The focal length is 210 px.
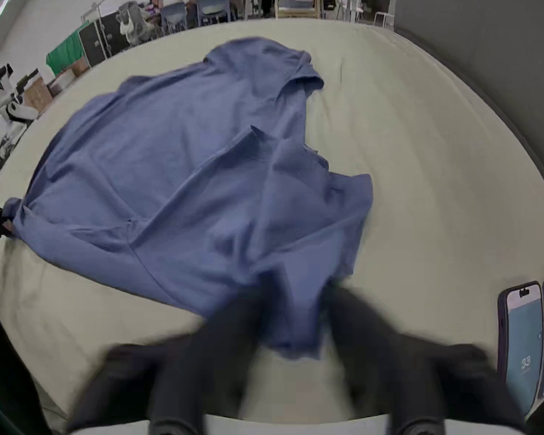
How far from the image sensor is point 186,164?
0.213 meters

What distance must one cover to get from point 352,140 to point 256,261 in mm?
167

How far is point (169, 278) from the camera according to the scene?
0.500 feet

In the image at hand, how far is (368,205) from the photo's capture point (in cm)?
16.6

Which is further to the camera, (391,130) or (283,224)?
(391,130)

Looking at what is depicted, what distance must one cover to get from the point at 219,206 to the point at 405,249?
0.162m

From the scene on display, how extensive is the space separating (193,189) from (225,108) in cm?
15.1

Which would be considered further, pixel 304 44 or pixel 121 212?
pixel 304 44

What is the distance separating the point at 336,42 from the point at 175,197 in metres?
0.607

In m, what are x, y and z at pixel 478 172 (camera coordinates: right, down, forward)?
(0.263, -0.050, 0.172)

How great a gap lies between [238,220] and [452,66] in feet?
2.458

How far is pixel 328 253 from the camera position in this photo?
0.146m

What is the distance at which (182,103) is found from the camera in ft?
0.954

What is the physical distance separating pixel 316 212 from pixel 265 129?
126mm

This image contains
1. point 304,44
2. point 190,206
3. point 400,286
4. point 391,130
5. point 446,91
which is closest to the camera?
point 400,286

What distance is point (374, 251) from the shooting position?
0.149 meters

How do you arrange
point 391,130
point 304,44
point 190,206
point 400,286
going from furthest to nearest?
1. point 304,44
2. point 391,130
3. point 190,206
4. point 400,286

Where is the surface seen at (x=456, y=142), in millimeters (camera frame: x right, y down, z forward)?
(257, -99, 201)

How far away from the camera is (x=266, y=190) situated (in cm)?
17.0

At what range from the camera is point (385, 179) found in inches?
7.15

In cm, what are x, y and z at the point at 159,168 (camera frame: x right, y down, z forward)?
(-13.1, -5.3, 21.6)

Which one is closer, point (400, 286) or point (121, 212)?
point (400, 286)

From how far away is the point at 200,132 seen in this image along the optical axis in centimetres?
24.0
